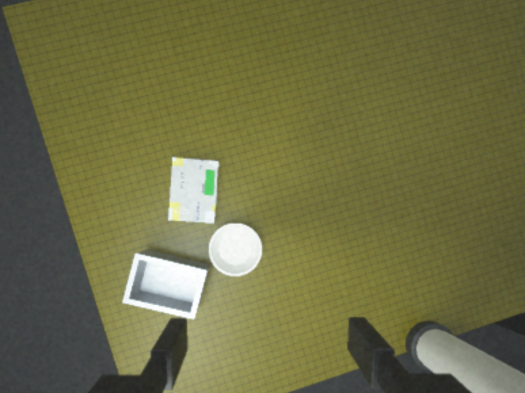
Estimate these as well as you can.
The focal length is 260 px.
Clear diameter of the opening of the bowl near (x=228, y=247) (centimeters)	9 centimetres
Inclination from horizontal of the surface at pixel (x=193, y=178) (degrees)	0°
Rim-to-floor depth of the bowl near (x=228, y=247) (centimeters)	2 centimetres
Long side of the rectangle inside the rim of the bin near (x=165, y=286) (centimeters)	10 centimetres
